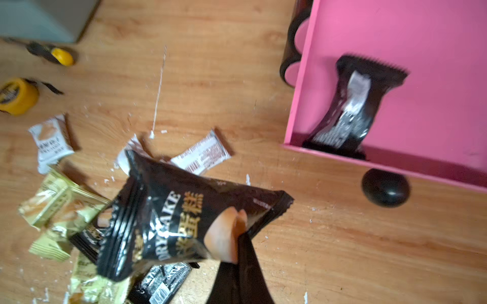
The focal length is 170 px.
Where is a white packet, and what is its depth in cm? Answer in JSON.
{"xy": [49, 133], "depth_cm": 27.1}
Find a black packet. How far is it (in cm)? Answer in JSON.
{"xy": [367, 78], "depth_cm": 12.5}
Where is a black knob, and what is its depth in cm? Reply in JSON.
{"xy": [386, 189], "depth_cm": 12.9}
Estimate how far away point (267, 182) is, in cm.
24.4
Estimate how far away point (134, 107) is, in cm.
29.5
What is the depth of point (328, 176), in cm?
24.1
